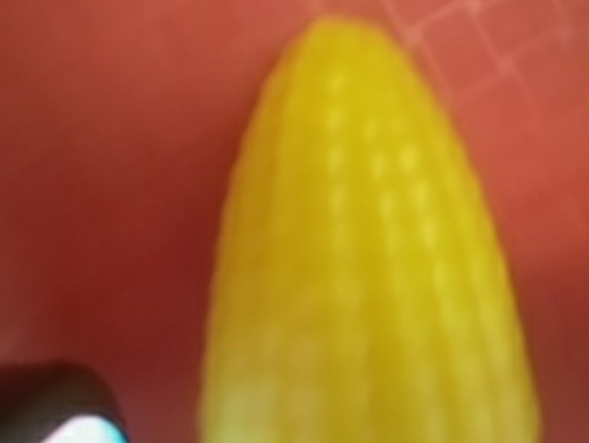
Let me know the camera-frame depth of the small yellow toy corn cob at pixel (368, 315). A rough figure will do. Depth: 58 mm.
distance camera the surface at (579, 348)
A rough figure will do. Roughly 85 mm.
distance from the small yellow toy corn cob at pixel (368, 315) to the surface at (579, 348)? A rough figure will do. Best guess: 39 mm.
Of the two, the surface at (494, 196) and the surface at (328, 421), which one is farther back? The surface at (494, 196) is more distant.
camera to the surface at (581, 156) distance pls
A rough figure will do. The camera is 82 mm from the surface at (581, 156).
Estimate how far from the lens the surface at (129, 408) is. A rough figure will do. The surface at (129, 408) sits about 86 mm away.
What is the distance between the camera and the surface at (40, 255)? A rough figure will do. Roughly 84 mm from the viewpoint.
